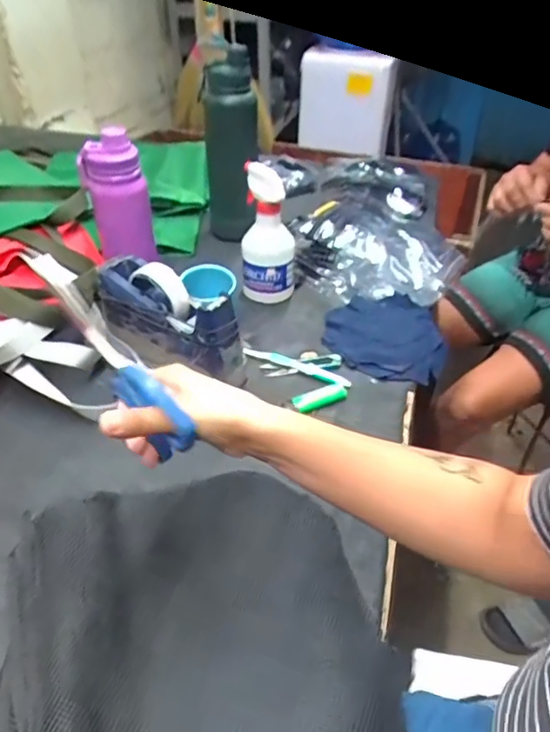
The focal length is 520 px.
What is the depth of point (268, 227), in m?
0.725
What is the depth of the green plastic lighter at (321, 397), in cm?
62.6
